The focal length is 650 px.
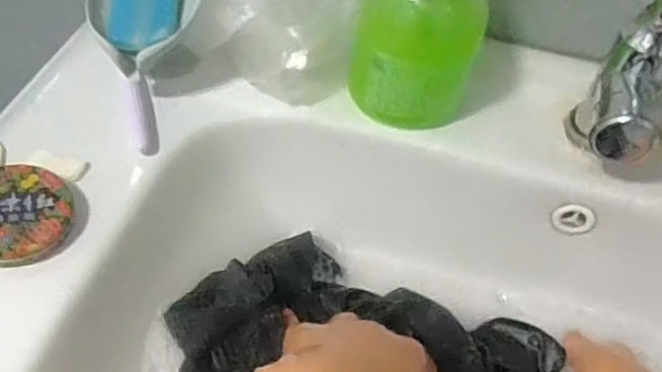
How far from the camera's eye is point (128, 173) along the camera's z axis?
16.67 inches

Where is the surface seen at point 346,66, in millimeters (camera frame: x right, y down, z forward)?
(9, -86, 490)

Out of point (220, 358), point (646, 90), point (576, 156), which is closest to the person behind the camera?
point (220, 358)

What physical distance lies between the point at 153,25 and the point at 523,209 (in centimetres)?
30.2

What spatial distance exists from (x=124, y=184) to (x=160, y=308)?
8.5 cm

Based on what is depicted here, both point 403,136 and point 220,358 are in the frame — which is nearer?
point 220,358

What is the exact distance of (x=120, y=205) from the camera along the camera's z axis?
40.7 centimetres

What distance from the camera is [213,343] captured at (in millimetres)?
400

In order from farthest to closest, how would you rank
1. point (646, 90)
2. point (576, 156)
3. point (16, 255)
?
point (576, 156) > point (646, 90) > point (16, 255)

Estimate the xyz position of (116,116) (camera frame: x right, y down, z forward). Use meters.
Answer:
(-0.151, -0.048, 0.449)

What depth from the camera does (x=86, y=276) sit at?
1.226ft

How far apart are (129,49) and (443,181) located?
25.1 centimetres

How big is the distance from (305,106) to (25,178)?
204 millimetres

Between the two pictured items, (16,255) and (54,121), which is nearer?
(16,255)

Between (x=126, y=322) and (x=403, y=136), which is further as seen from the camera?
(x=403, y=136)

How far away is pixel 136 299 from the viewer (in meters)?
0.400

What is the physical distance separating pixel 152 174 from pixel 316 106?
0.441 ft

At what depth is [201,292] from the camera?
421 millimetres

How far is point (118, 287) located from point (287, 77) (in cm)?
18.8

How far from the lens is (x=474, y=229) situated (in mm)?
523

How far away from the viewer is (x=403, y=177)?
1.702 feet

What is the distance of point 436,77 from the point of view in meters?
0.454

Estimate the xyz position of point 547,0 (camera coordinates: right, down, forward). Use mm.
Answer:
(152, -131, 503)
